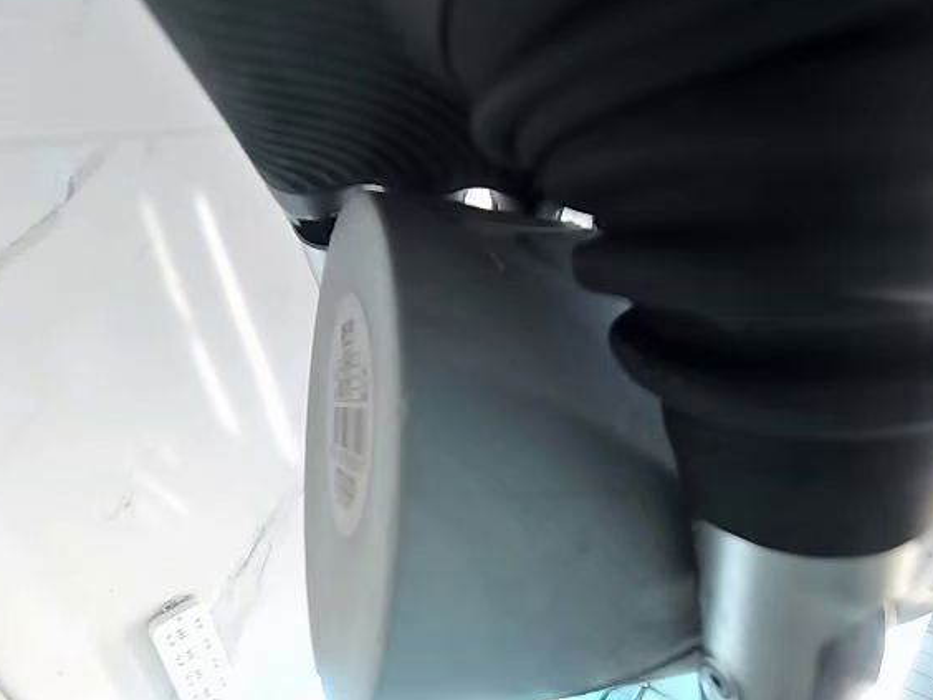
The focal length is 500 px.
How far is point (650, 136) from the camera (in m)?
0.054
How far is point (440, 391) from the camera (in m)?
0.065
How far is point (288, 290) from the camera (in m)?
0.671
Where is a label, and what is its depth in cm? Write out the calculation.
Location: (349, 354)
Edge pixels: (350, 535), (353, 295)
Span in pixels = sqrt((353 - 350)^2 + (535 - 295)^2) = 240 px
Physical span: about 3.9 cm
Distance from the camera = focal length * physical span / span in pixels = 500 * 3.9 / 240 = 8.1 cm
